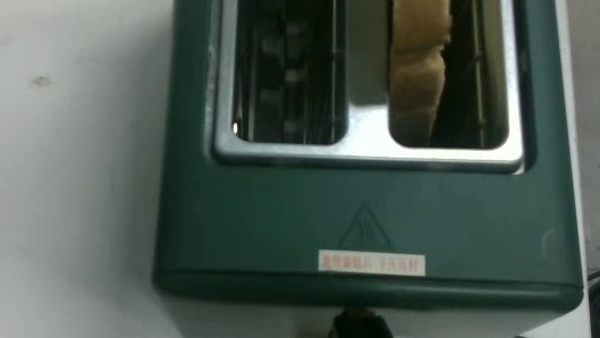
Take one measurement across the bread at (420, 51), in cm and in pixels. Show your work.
True size ≈ 1.5 cm
Edges: (390, 50), (441, 52)
Apparent size = sqrt((441 - 390)^2 + (52 - 50)^2) = 51 px
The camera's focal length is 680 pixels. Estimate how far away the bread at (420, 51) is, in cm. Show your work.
Depth = focal length * true size / apparent size = 680 * 1.5 / 51 = 20.0 cm
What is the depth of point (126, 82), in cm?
38.7
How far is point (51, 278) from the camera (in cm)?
35.8
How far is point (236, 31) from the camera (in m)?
0.222
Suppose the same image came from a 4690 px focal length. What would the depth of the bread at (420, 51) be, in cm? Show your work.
Depth = focal length * true size / apparent size = 4690 * 1.5 / 51 = 137.9 cm
